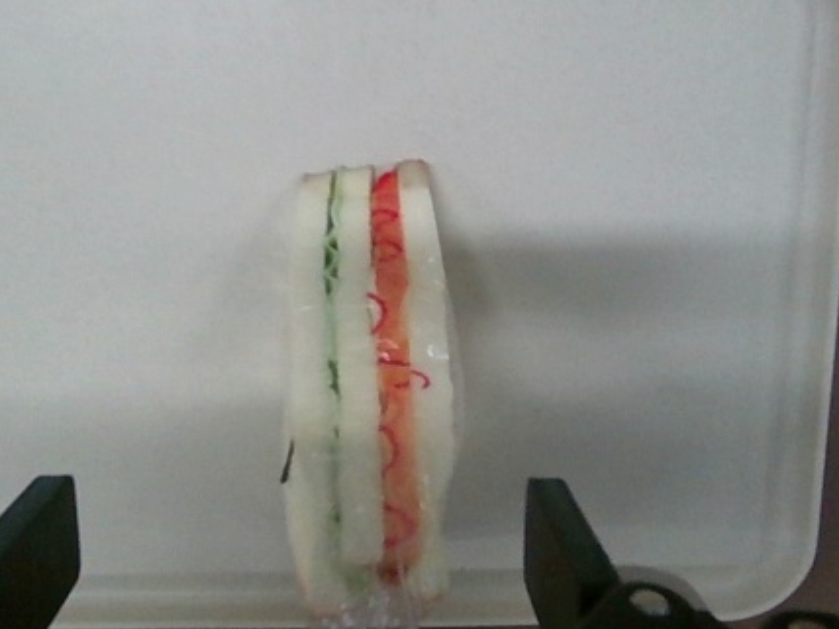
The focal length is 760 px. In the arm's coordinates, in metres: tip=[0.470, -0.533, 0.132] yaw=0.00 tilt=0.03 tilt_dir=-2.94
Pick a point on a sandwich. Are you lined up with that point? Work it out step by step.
Sandwich: pixel (371, 412)
Going straight down, the gripper lands at: (328, 389)
Error right in the picture: about 0.013 m
Error up in the picture: about -0.006 m
Picture right, in the arm's axes = (cos(yaw), sin(yaw)) = (cos(0.00), sin(0.00)) = (1.000, 0.000)
Picture up, in the arm's axes = (-sin(yaw), cos(yaw)) = (0.000, 1.000)
Move = error right * picture right + error up * picture up = 0.013 * (1.000, 0.000) + (-0.006) * (0.000, 1.000) = (0.013, -0.006) m
Target = tip + move = (0.470, -0.533) + (0.013, -0.006) = (0.483, -0.539) m
Distance to move = sqrt(0.013^2 + (-0.006)^2) = 0.014 m
Lined up (within 0.02 m)? 0.014 < 0.02, so yes
